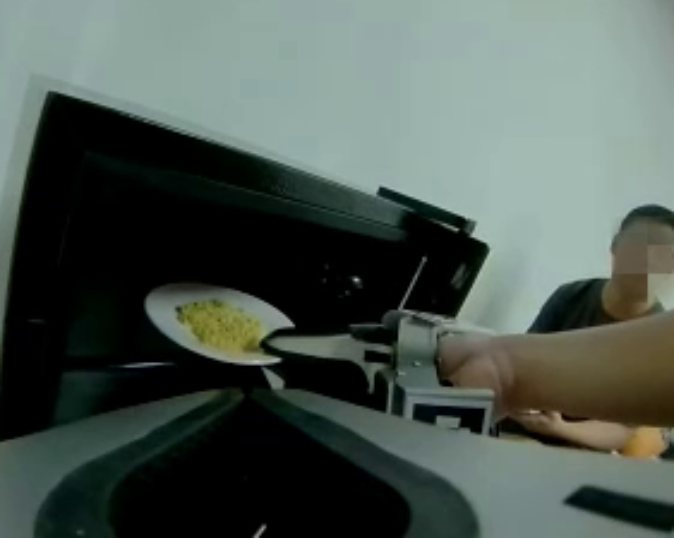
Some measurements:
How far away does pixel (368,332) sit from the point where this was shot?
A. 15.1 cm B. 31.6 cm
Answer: B
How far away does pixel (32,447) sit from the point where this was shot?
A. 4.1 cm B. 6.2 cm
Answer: B
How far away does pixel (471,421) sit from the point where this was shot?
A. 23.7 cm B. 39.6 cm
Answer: A
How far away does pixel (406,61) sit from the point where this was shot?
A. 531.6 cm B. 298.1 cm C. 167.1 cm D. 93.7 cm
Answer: D
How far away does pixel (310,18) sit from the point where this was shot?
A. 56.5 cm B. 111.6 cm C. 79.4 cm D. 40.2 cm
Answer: C
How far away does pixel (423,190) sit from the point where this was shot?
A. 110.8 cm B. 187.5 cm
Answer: A
